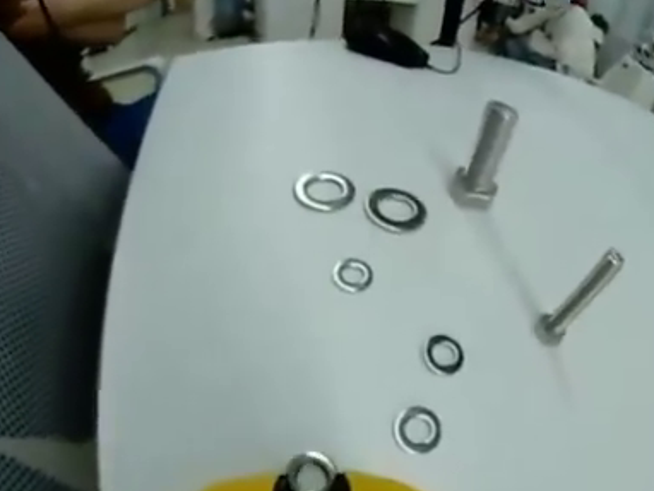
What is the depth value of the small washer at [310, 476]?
0.11 metres.
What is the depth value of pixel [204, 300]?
0.16 metres.
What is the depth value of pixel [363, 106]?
0.31 metres.
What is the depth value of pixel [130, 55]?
3.11 metres.
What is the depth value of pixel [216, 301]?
0.16 metres.
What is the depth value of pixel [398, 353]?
0.15 metres.
